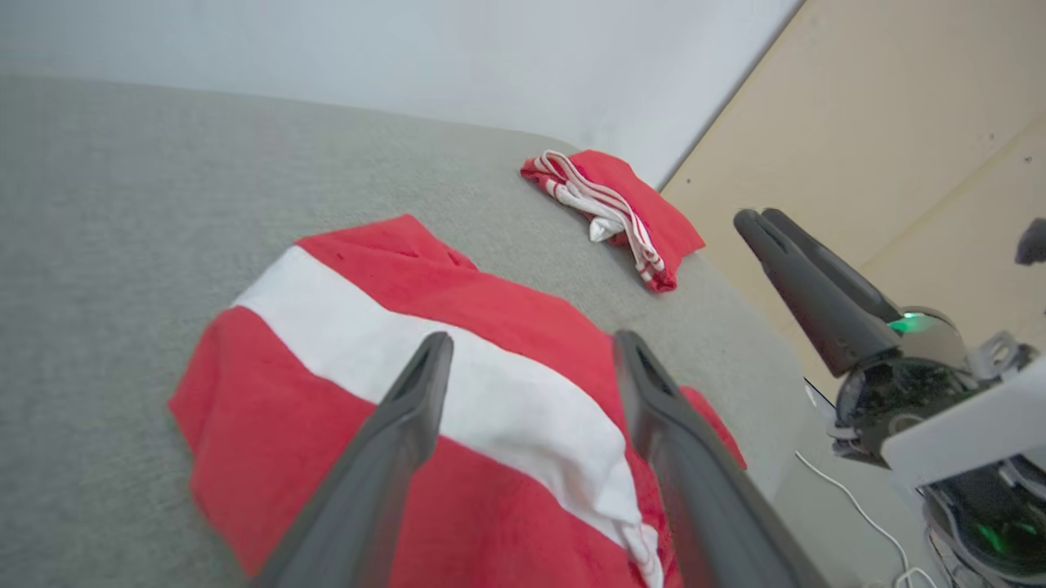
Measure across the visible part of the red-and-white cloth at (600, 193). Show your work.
True size ≈ 16.1 cm
Endpoints: (554, 151), (678, 266)
Apparent size = √((678 - 554)² + (266 - 151)²) = 169 px
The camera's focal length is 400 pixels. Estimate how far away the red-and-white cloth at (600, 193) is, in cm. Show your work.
Depth = focal length · true size / apparent size = 400 · 16.1 / 169 = 38.1 cm
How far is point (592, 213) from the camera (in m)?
0.382
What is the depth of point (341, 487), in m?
0.061
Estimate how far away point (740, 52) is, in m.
1.080
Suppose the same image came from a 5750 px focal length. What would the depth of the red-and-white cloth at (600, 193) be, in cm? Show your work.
Depth = focal length · true size / apparent size = 5750 · 16.1 / 169 = 547.8 cm
